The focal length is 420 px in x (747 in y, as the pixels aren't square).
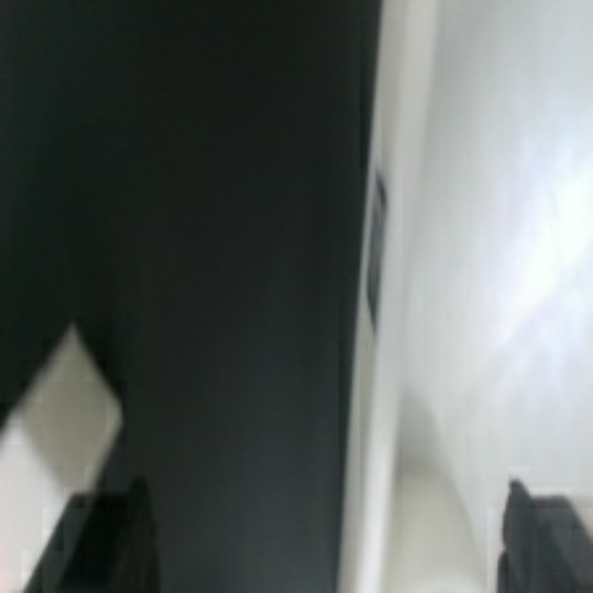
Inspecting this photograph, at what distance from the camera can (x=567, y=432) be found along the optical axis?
145 mm

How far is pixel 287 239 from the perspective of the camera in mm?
134

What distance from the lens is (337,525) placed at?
0.154 metres

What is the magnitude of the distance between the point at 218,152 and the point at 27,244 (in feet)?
0.214

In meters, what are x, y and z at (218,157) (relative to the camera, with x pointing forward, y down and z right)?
(0.129, -0.023, -0.025)

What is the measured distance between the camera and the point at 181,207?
13.3cm

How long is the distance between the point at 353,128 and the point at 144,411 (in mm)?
89

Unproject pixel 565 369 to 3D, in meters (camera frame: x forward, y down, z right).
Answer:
(0.141, 0.015, 0.089)

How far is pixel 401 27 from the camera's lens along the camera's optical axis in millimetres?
120

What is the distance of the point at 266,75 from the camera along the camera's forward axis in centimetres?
12.4

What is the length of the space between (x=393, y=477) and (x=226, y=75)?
0.312 feet

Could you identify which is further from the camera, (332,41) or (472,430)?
(472,430)

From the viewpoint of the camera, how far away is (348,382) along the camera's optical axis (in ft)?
0.469

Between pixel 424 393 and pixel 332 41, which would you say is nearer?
pixel 332 41

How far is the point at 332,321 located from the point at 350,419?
22 millimetres

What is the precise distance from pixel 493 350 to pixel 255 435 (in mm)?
83

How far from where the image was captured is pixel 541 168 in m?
0.129

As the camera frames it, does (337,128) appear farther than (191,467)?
No

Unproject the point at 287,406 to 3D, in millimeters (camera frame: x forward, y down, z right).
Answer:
(145, 22, -5)

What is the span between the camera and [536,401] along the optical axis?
0.143 metres
